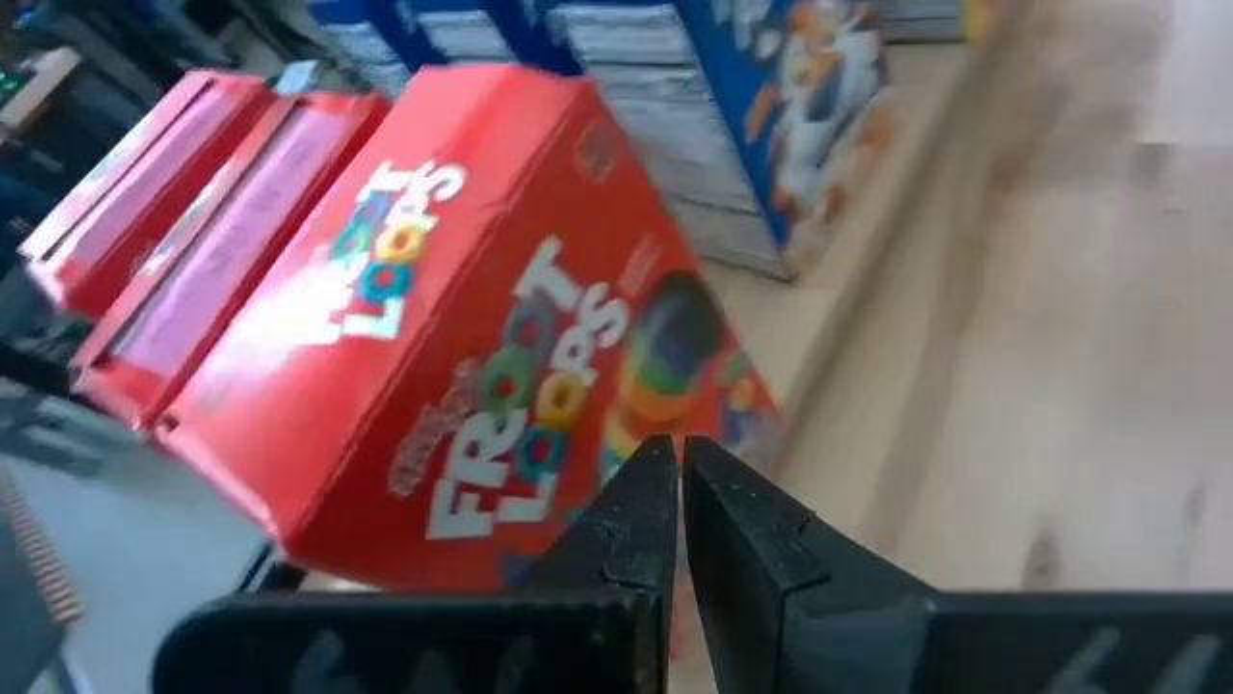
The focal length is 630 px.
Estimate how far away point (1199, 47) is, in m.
0.224
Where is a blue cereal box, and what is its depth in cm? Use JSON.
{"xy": [742, 80], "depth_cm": 14.3}
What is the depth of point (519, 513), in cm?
10.0
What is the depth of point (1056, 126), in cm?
23.4
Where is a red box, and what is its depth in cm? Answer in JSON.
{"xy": [143, 349], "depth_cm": 10.1}
